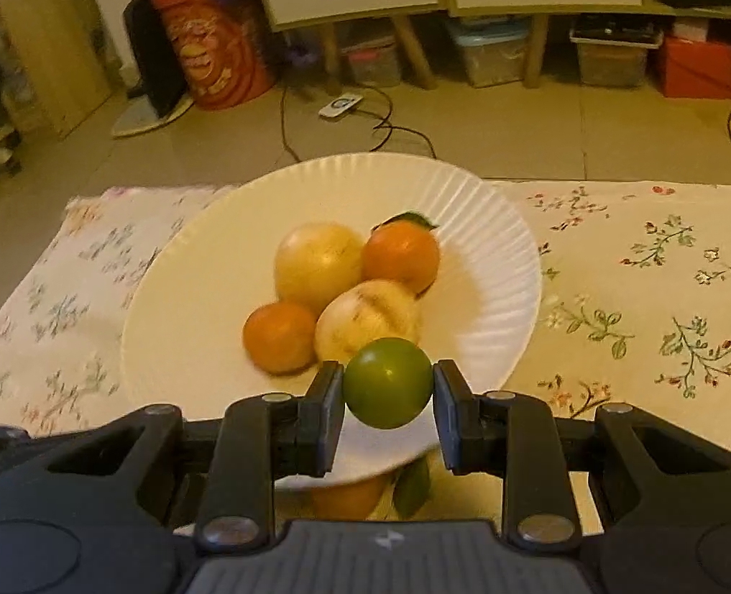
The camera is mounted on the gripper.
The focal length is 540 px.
The white fluted plate at (486, 280) — depth?
(a) 16.0 cm
(b) 6.7 cm
(c) 10.4 cm
(d) 24.7 cm
Answer: d
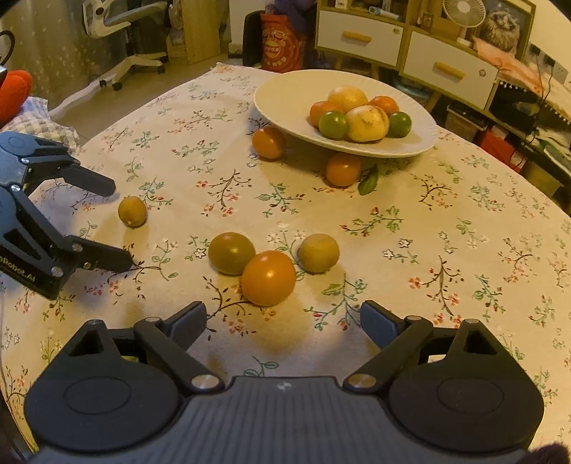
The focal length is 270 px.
The small tan fruit at (132, 211) — depth?
(a) 19.1 cm
(b) 46.7 cm
(c) 29.9 cm
Answer: a
